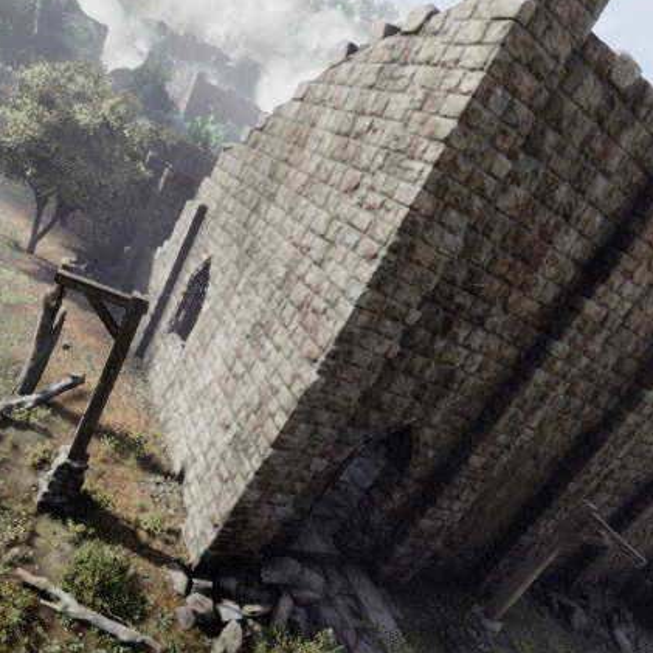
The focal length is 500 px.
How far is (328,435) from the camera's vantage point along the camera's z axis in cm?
934

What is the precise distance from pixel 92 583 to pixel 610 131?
1172 centimetres

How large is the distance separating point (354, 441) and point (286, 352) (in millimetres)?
2484

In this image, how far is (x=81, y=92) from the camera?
76.8 feet

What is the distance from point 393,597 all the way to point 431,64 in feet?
38.8

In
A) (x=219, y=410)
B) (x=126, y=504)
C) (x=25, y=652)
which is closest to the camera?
(x=25, y=652)

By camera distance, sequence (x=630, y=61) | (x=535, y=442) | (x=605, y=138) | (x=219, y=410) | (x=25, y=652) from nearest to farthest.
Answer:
(x=25, y=652)
(x=630, y=61)
(x=605, y=138)
(x=219, y=410)
(x=535, y=442)

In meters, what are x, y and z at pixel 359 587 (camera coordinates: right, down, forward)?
(0.73, 6.26, 11.70)

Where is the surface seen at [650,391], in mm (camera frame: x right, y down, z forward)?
(7875, 1680, 13387)

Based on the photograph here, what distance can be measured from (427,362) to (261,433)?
3.57 meters

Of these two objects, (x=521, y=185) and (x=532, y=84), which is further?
(x=521, y=185)

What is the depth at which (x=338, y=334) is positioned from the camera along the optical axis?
8.37 meters

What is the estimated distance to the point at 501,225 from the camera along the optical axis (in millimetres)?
9326

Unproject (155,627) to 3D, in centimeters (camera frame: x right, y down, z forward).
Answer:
(-294, 520, 792)

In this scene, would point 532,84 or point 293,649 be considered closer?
point 532,84

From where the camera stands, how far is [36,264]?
20.3 meters

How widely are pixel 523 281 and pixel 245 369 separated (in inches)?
232

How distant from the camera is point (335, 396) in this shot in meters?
8.96

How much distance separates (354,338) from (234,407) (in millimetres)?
3796

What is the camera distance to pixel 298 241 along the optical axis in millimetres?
10866

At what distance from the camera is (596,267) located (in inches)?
423

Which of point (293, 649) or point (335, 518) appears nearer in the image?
point (293, 649)

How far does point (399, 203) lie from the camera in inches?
318
